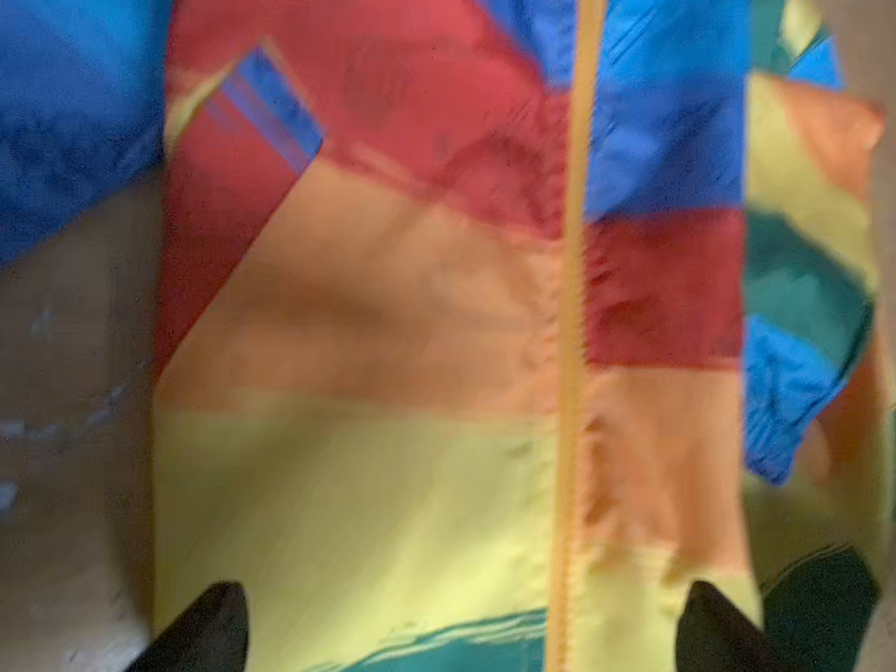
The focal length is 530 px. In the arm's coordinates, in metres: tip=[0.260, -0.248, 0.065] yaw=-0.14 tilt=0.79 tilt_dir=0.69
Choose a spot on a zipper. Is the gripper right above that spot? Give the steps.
Zipper: pixel (575, 323)
Where the gripper would land: (346, 547)
Gap right in the picture ~ 0.085 m
Gap up in the picture ~ 0.055 m
Picture right, in the arm's axes = (cos(yaw), sin(yaw)) = (cos(-0.14), sin(-0.14)) = (0.990, -0.140)
Picture up, in the arm's axes = (-sin(yaw), cos(yaw)) = (0.140, 0.990)
Move = gap right * picture right + gap up * picture up = 0.085 * (0.990, -0.140) + 0.055 * (0.140, 0.990) = (0.092, 0.043) m
Target = tip + move = (0.260, -0.248) + (0.092, 0.043) = (0.352, -0.205) m
Length of the move = sqrt(0.092**2 + 0.043**2) = 0.102 m
Lined up (within 0.02 m)? 0.102 >= 0.02, so no
